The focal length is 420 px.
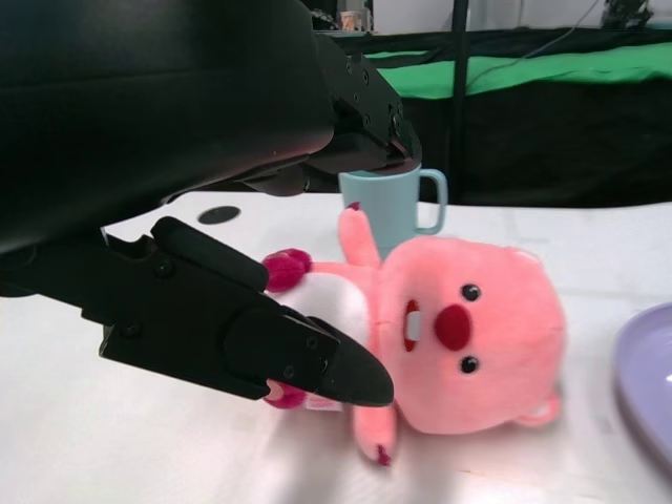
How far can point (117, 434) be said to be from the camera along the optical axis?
28.4 cm

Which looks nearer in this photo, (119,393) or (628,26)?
(119,393)

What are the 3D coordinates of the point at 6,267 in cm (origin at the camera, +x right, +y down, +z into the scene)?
(-5.5, 0.2, 6.7)

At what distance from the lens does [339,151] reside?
0.125 m

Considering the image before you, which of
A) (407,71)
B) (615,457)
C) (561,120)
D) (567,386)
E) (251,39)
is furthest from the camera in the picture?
(407,71)

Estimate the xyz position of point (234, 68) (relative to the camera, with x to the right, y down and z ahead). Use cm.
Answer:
(-1.8, -3.1, 7.0)

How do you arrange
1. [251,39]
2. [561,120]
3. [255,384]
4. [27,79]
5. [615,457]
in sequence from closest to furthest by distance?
[27,79]
[251,39]
[255,384]
[615,457]
[561,120]

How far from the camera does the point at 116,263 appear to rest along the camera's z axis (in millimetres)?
77

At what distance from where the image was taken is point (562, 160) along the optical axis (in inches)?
29.59

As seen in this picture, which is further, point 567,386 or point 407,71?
point 407,71

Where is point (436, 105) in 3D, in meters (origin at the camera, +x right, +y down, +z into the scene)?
(0.200, -0.312, 0.882)

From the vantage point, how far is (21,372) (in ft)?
1.128

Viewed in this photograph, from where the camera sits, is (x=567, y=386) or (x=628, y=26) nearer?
(x=567, y=386)

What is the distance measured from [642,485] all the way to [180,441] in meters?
0.276

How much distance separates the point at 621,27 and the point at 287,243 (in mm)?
1039

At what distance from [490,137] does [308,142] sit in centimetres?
80.6

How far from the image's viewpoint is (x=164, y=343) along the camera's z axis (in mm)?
84

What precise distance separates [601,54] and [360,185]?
717mm

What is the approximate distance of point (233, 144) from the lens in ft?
0.234

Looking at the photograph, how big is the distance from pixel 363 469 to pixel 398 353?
0.264 feet

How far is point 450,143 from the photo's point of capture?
2.918 ft

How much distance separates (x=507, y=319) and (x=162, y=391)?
25.3 cm

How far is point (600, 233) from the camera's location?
0.460 m
